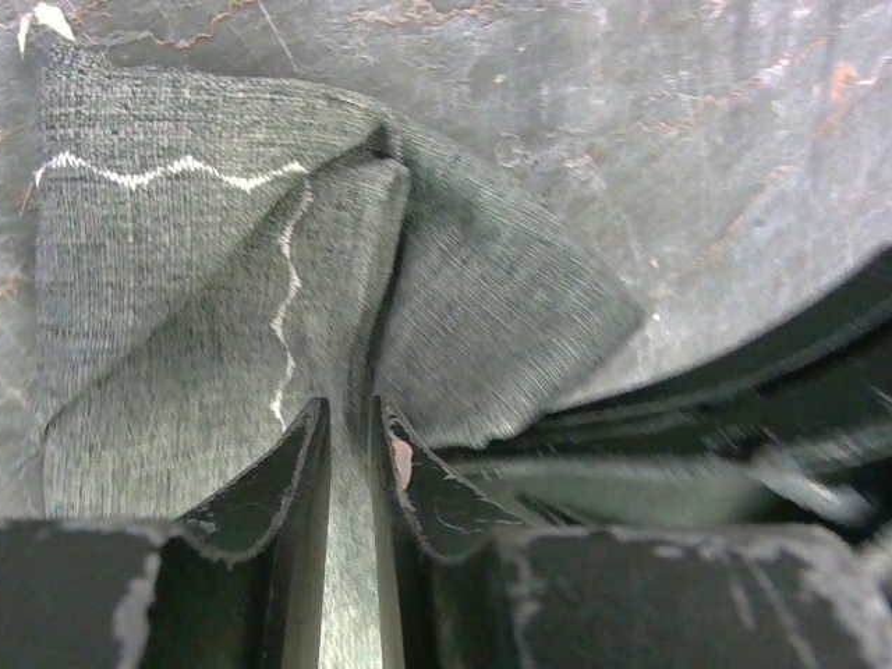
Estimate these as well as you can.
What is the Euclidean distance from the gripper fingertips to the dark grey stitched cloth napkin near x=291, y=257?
4.1 centimeters

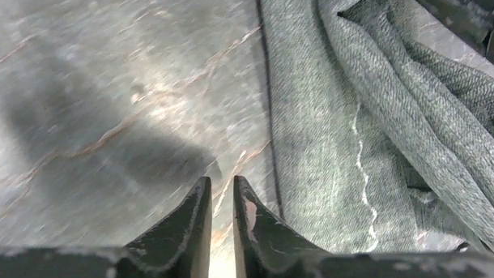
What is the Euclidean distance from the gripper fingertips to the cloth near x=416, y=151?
7.9 centimeters

